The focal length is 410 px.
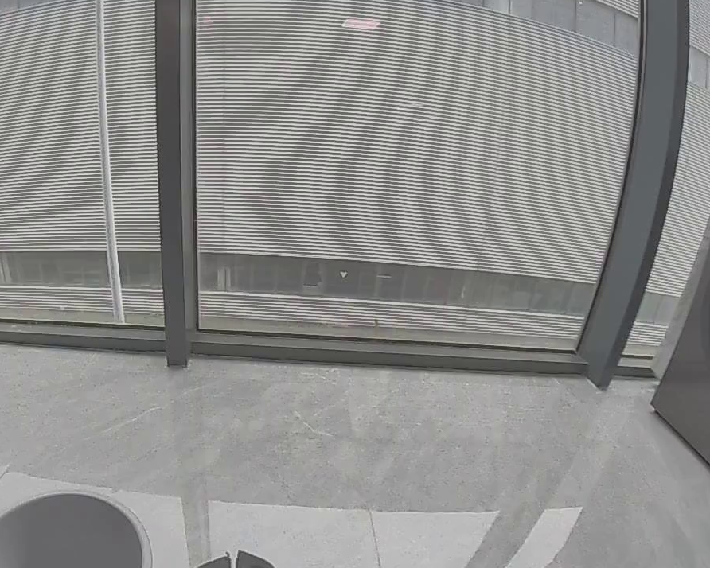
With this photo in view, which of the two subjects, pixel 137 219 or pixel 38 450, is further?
pixel 137 219

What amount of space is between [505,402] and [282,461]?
0.316 m

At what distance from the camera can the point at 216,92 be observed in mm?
461

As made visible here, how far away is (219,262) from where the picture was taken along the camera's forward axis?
527 millimetres

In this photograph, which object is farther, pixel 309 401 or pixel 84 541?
pixel 309 401

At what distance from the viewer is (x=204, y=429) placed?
1.255 feet

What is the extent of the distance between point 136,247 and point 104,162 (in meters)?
0.122

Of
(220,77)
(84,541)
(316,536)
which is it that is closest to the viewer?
(84,541)

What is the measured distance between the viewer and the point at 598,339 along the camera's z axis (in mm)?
627

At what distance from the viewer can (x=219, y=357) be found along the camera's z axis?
1.731 feet

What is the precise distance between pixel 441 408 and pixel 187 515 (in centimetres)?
32.5

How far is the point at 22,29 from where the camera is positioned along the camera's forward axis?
378 millimetres

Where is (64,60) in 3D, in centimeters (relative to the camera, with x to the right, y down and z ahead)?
(-34.3, -30.4, 40.6)

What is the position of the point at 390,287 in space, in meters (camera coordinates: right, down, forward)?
(0.049, 0.005, 0.580)

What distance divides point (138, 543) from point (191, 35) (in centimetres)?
51.4

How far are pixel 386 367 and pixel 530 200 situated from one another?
0.990 feet

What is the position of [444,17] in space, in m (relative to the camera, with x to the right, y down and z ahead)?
(0.126, -0.326, 0.482)

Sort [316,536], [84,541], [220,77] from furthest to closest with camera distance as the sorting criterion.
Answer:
[220,77] > [316,536] > [84,541]

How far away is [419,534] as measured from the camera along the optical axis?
0.310 metres

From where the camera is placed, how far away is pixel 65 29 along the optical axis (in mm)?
394

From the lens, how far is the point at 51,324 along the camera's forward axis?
494mm

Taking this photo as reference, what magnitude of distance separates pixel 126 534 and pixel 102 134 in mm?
477
